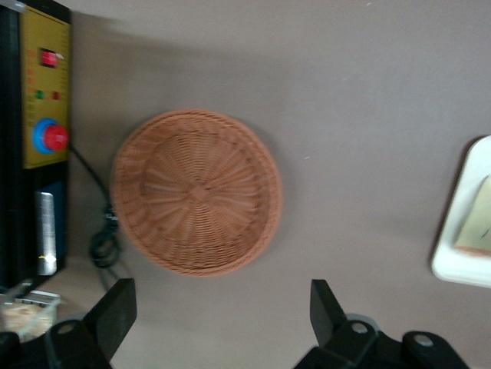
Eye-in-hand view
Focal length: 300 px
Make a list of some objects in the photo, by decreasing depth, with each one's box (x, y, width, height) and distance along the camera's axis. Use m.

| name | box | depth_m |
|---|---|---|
| clear plastic container | [1, 291, 60, 51] | 0.619 |
| white tray | [432, 136, 59, 152] | 0.547 |
| round wicker basket | [111, 110, 171, 166] | 0.542 |
| black yellow control box | [0, 0, 71, 292] | 0.431 |

